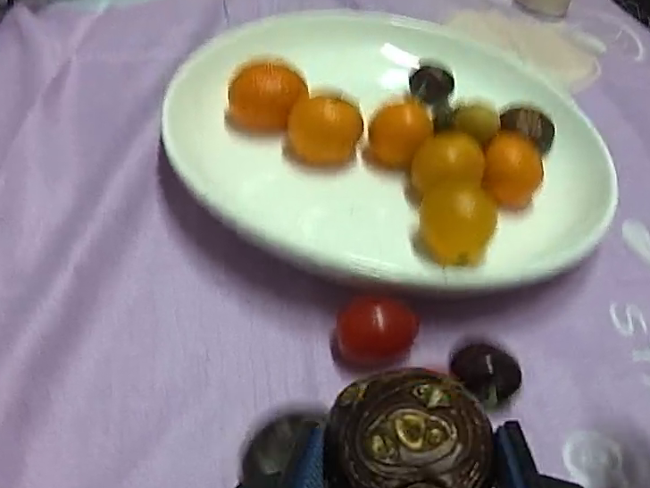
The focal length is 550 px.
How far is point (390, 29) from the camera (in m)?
0.368
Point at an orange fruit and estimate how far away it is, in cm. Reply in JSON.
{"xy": [509, 161], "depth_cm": 27.6}
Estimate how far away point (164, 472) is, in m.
0.173
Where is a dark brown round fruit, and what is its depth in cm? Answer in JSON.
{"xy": [410, 439], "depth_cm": 10.9}
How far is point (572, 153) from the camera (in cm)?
32.5
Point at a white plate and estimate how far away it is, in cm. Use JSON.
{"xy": [351, 221], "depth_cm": 26.4}
